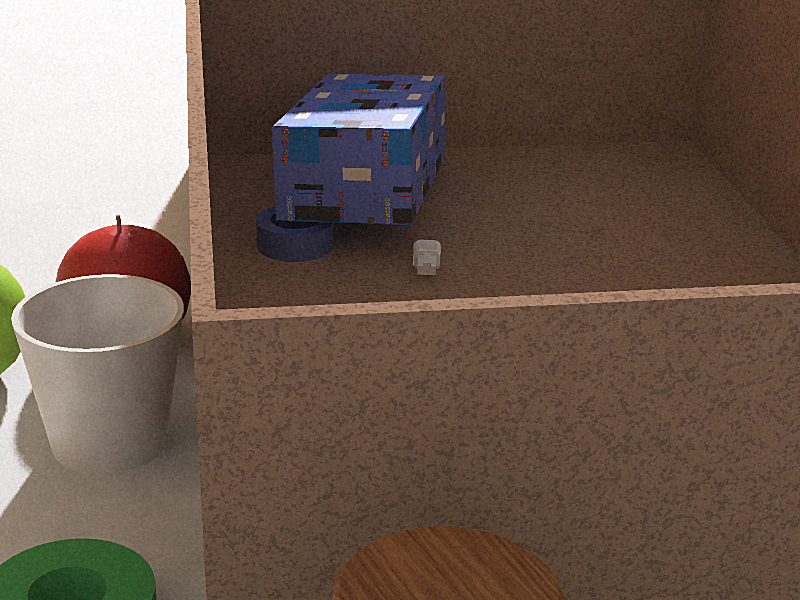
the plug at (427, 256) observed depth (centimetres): 88.3
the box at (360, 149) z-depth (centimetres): 87.6
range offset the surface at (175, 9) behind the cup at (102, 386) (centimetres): 79.0
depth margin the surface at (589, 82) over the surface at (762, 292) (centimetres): 58.7
